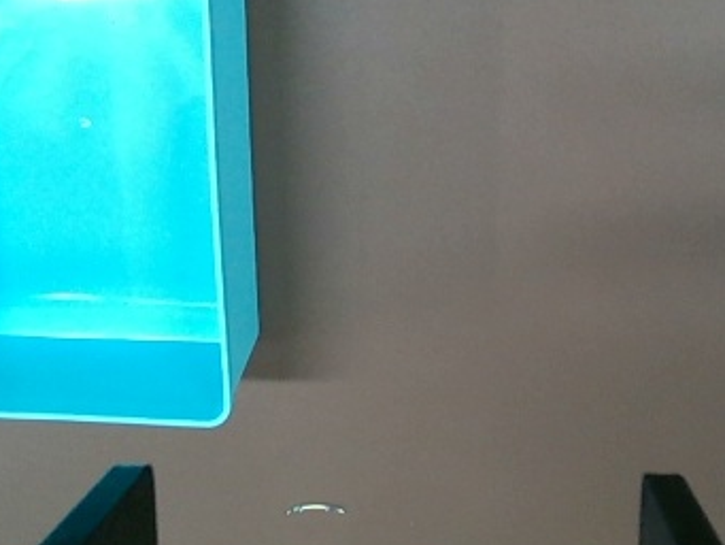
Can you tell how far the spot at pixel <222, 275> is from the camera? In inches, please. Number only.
18.8
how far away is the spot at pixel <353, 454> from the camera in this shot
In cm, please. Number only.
61.3
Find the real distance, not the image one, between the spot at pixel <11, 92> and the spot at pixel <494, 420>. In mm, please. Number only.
396
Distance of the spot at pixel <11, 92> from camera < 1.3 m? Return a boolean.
True
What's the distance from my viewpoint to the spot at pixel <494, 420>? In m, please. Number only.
0.589
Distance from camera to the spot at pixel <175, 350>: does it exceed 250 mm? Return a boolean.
True
